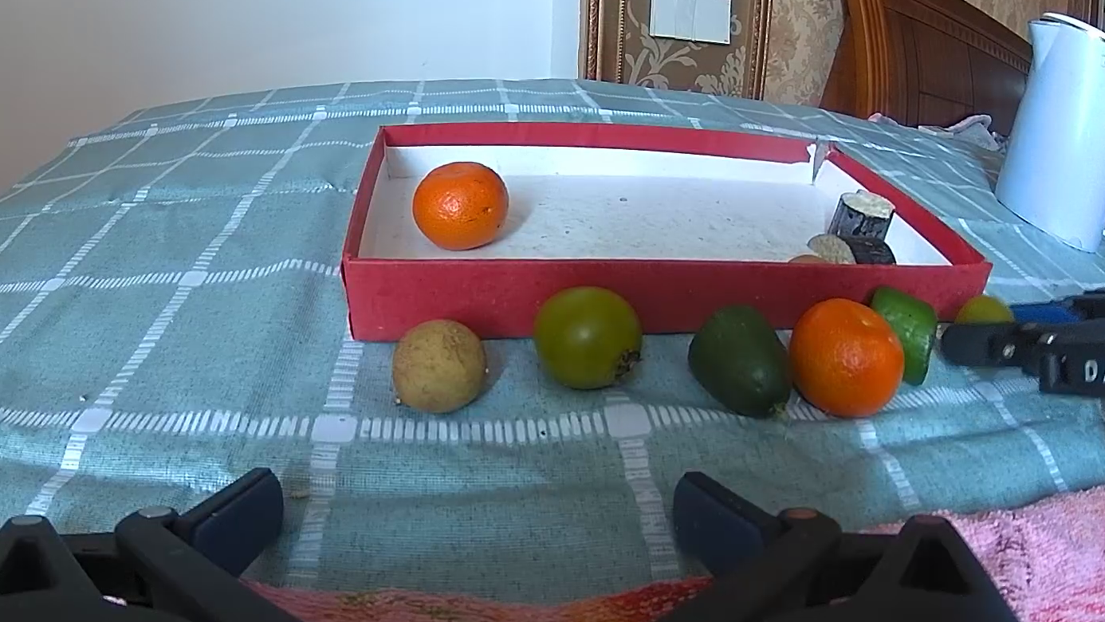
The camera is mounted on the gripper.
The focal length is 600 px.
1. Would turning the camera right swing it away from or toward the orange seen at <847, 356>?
toward
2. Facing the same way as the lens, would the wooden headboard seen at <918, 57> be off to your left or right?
right
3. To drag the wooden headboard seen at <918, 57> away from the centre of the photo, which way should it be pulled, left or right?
right
